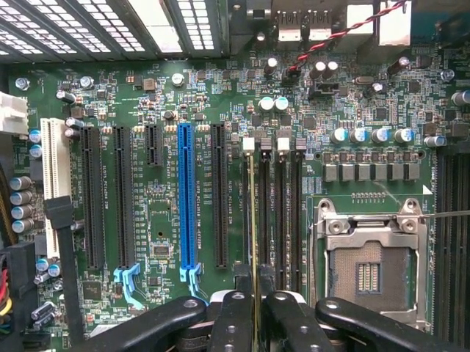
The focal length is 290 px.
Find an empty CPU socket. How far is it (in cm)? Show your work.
Position in the image: (368, 268)
Opposite edges: (324, 258), (425, 259)
Span in the image = sqrt((425 - 324)^2 + (259 - 258)^2) = 101 px
Actual span ≈ 6.5 cm
Distance from the camera = focal length * actual span / span in the image = 290 * 6.5 / 101 = 18.7 cm
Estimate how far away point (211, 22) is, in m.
0.138
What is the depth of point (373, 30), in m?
0.154
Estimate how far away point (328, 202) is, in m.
0.184
